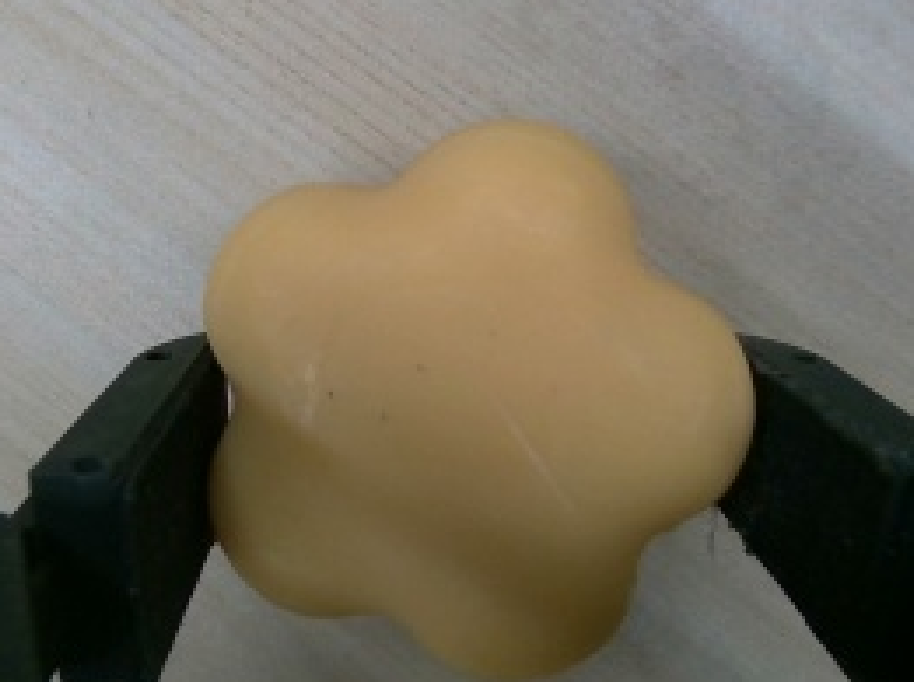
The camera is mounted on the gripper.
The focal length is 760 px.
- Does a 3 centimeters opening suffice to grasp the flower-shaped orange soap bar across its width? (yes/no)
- no
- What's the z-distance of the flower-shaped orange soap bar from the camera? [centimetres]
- 7.0 centimeters
